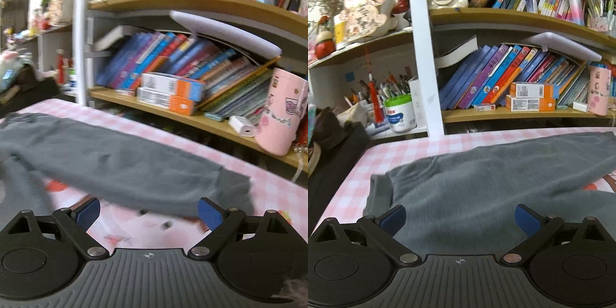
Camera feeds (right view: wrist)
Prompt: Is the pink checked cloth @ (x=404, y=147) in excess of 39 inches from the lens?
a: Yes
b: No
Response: b: No

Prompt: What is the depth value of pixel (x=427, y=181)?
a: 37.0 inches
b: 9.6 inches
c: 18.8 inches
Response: b: 9.6 inches

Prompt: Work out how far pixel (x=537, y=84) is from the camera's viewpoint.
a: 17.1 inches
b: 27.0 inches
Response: a: 17.1 inches

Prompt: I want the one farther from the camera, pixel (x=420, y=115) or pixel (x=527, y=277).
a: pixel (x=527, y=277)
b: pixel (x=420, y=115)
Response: b: pixel (x=420, y=115)

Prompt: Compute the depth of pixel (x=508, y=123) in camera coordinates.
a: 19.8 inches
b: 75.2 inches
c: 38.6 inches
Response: a: 19.8 inches

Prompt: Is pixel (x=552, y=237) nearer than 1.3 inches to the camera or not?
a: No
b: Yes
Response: a: No

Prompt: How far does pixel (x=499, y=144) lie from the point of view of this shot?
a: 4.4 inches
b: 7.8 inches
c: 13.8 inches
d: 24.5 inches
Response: c: 13.8 inches

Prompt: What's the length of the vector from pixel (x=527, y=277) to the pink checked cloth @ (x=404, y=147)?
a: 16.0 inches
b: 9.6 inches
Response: a: 16.0 inches

